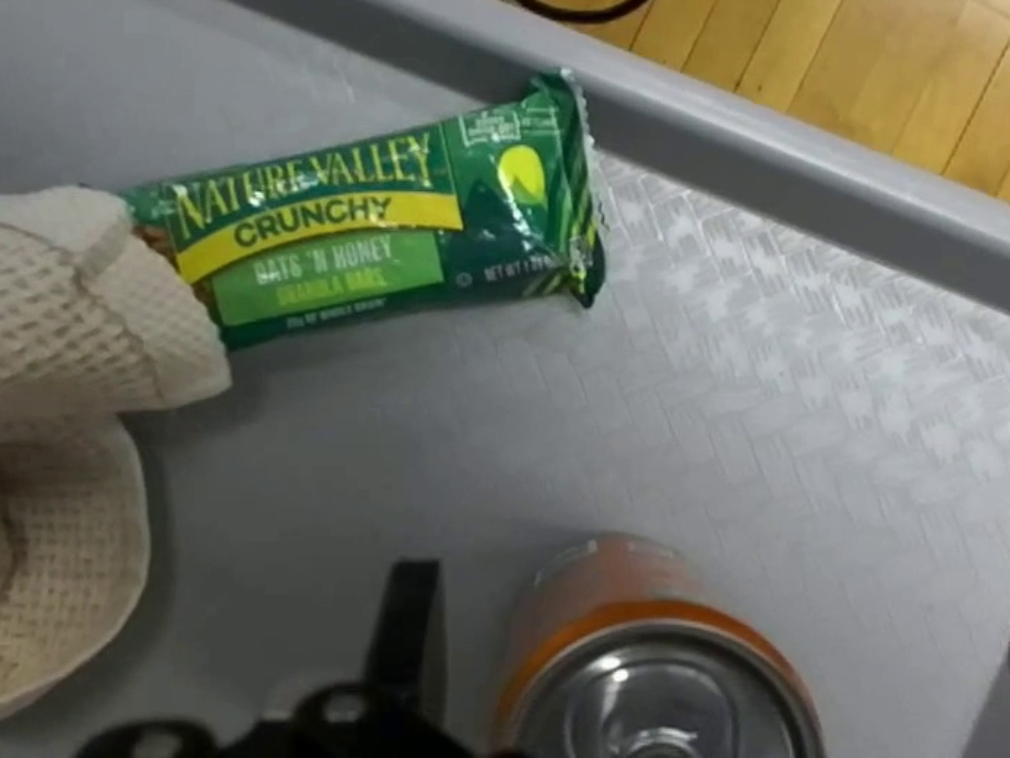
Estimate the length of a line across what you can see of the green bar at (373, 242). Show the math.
Actual size ≈ 9.6 cm
Edge pixels: (195, 292), (590, 183)
Size in the image = √((590 − 195)² + (292 − 183)²) = 410 px
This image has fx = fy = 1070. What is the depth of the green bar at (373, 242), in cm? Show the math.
Distance from the camera = focal length × actual size ÷ size in the image = 1070 × 9.6 ÷ 410 = 25.1 cm
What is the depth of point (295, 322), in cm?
25.0
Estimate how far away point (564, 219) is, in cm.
25.1
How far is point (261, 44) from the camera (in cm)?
26.8
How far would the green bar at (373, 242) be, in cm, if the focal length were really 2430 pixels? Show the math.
Distance from the camera = focal length × actual size ÷ size in the image = 2430 × 9.6 ÷ 410 = 56.9 cm
